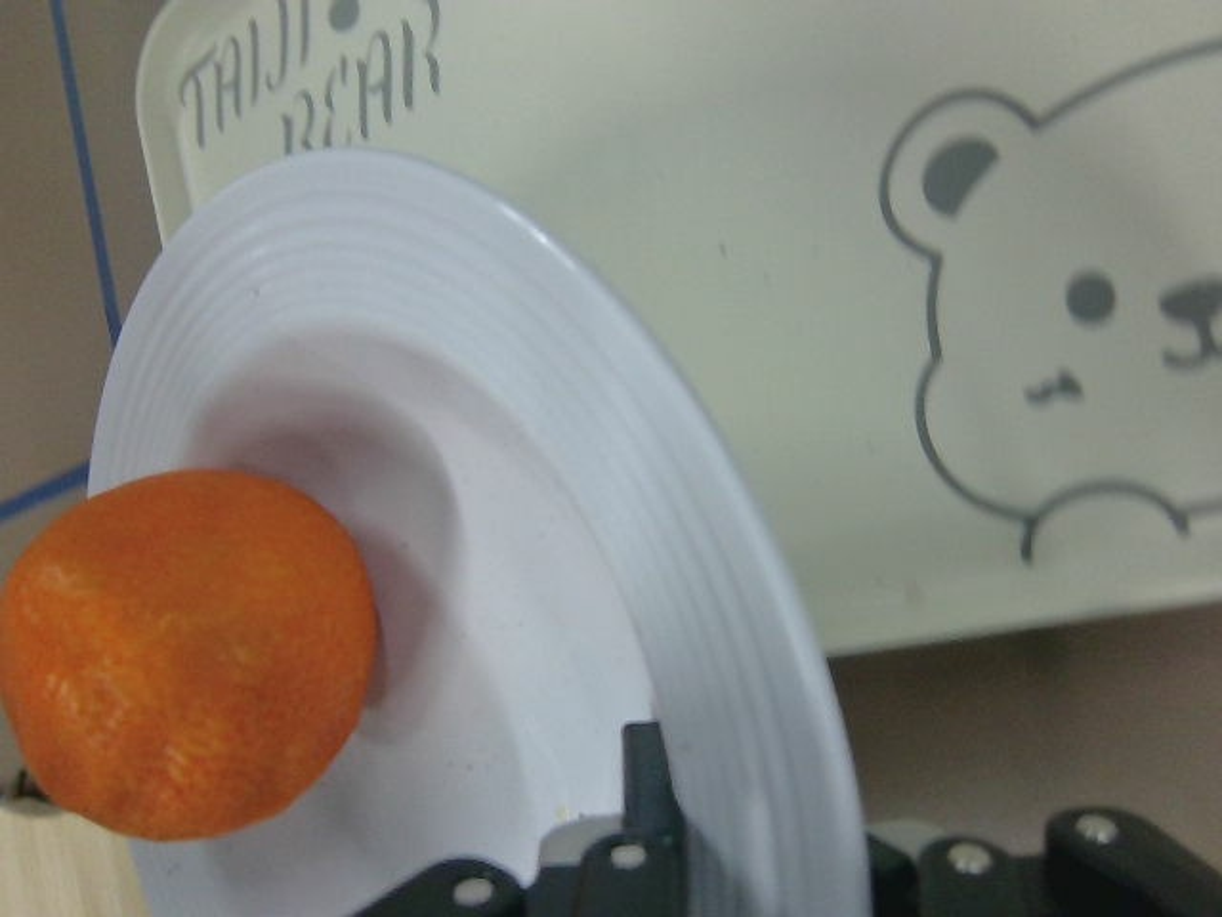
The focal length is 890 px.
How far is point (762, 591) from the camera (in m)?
0.121
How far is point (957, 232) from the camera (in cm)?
19.7
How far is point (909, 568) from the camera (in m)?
0.208
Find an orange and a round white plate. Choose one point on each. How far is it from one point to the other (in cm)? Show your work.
Orange: pixel (188, 619), depth ≈ 15.4 cm
Round white plate: pixel (358, 333), depth ≈ 15.5 cm
Gap across the image ≈ 5.8 cm
Depth gap = 15.5 - 15.4 = 0.1 cm
Total distance = √(gap across the image² + depth gap²) = √(5.8² + 0.1²) = 5.8 cm
